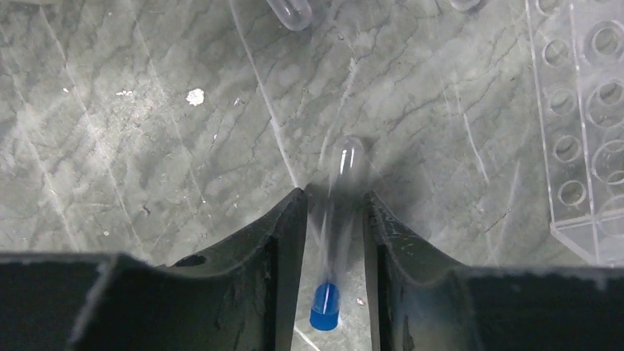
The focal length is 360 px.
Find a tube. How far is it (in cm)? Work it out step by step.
Position in the image: (350, 161)
Endpoints: (323, 329), (354, 136)
Span in pixels = √((354 - 323)² + (329 - 136)²) = 195 px
True span ≈ 8.4 cm
Depth = focal length · true span / span in pixels = 360 · 8.4 / 195 = 15.5 cm
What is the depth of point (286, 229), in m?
0.10
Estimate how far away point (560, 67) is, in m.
0.14
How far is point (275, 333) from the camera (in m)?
0.09
